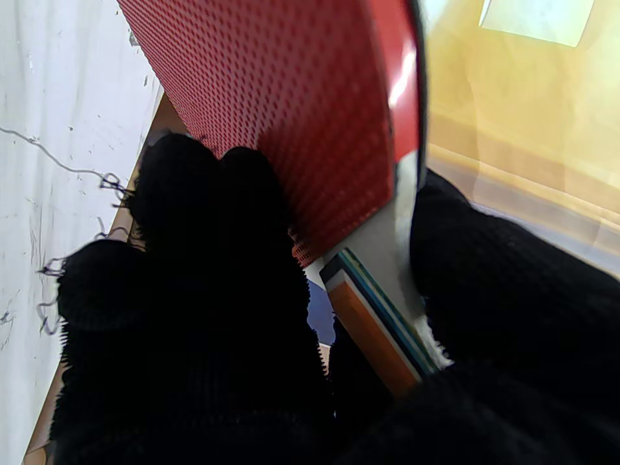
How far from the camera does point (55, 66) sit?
0.243 meters

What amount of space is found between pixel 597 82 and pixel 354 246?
72.5 cm

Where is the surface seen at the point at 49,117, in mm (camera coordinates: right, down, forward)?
(-198, -88, 254)

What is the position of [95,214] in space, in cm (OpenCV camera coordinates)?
(-23.7, -2.0, 37.6)

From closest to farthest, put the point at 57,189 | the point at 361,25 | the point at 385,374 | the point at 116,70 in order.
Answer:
the point at 361,25 < the point at 385,374 < the point at 57,189 < the point at 116,70

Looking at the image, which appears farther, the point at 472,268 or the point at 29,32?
the point at 29,32

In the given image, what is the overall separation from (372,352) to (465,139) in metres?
0.564

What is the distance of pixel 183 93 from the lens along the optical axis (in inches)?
5.43

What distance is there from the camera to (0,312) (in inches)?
10.61

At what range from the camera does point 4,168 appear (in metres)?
0.227

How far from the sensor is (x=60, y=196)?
0.301 metres

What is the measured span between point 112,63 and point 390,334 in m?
0.355

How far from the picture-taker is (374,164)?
0.069m

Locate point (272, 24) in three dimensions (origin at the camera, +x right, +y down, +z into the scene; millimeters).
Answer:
(-8, -43, 72)

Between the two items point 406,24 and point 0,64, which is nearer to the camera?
point 406,24

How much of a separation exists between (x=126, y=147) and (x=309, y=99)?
1.290ft

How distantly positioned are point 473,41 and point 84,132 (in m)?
0.582

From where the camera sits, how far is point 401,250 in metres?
0.078

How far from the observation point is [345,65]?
0.207 ft

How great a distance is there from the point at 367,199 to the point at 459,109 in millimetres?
578

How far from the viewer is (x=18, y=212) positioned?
0.836ft

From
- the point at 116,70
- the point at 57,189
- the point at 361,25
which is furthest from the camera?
the point at 116,70

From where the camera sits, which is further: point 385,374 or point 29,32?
point 29,32
